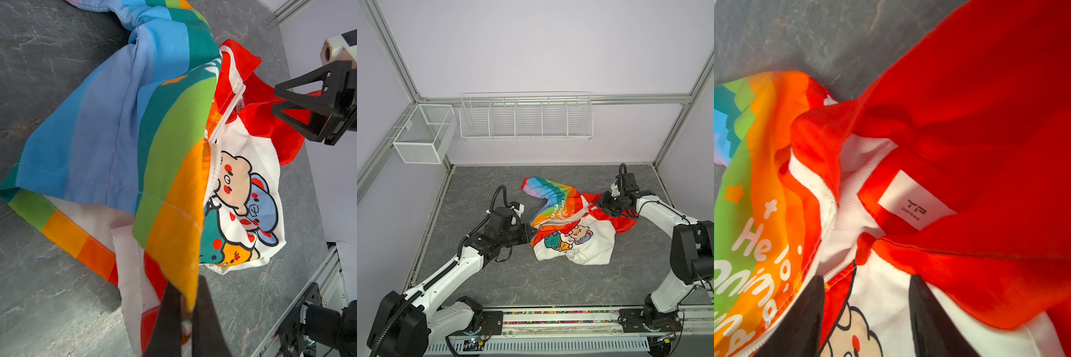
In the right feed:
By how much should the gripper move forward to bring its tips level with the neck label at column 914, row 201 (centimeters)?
5.2
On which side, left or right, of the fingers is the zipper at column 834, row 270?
left
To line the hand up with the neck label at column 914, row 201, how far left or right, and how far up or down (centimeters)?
3.5 right; 0.9 up
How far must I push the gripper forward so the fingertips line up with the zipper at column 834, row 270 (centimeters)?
6.1
